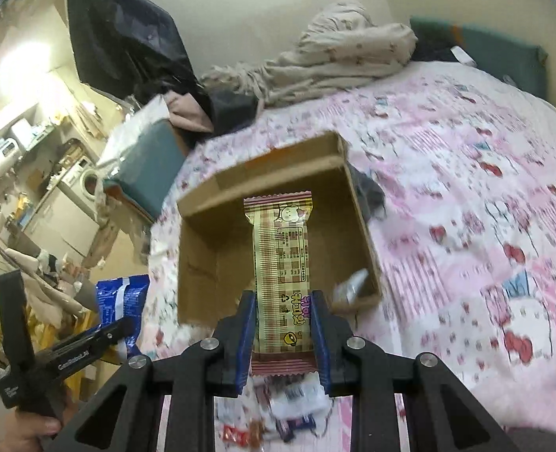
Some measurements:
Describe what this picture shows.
A black gripper holds a yellowish checked packet in front of an open cardboard box on a bed with a printed sheet, with a cluttered area off to the left.
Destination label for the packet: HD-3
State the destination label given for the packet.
The destination label for the packet is HD-3.
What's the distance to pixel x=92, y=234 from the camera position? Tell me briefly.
Roughly 88 inches from the viewpoint.
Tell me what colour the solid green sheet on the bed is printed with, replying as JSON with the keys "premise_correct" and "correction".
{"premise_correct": false, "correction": "The sheet is not solid green; it is whitish with a pink and red print."}
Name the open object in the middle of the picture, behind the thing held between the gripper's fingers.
A cardboard box
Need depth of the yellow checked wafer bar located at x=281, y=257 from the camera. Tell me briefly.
Roughly 5 inches.
